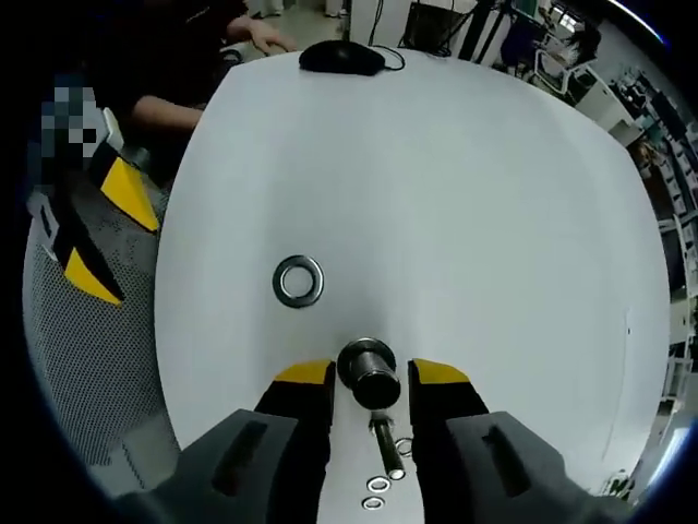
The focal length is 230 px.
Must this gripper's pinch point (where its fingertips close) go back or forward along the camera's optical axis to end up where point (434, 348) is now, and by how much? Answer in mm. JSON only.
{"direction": "forward", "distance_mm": 21}

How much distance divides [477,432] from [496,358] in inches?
5.21

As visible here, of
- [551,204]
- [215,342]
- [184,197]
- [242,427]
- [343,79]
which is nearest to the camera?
[242,427]

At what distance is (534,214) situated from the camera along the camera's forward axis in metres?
0.183

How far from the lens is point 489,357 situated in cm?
14.8

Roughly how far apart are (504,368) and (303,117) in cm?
29.4

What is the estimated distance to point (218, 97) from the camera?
0.680 ft

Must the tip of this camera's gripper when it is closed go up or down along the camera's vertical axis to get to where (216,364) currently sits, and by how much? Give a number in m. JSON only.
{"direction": "down", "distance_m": 0.023}

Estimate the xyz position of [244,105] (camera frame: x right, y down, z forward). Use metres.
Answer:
(-0.140, -0.184, 0.201)

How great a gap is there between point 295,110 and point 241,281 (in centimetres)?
17.9

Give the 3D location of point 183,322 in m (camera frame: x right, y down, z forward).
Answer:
(-0.146, 0.051, 0.140)

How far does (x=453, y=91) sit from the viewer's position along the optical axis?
22.4 centimetres

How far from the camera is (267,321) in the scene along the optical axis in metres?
0.147

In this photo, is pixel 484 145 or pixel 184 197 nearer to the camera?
pixel 184 197

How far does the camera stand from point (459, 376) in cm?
8.2

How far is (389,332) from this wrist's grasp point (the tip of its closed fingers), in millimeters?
24

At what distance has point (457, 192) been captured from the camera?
181 mm

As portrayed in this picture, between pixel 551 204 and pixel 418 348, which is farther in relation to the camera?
pixel 551 204

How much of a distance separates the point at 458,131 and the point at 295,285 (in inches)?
8.63

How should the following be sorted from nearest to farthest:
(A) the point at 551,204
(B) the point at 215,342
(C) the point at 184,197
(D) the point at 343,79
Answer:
1. (B) the point at 215,342
2. (C) the point at 184,197
3. (A) the point at 551,204
4. (D) the point at 343,79

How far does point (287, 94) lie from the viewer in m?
0.205

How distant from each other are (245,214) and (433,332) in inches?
6.64

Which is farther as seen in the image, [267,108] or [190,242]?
[267,108]

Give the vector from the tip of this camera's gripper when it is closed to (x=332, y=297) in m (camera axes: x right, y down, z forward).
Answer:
(-0.032, -0.030, 0.026)

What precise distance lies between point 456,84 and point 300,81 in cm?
20.9

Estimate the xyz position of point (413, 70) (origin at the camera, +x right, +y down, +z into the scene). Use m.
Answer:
(0.071, -0.262, 0.232)

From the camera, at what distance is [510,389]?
14.1 cm
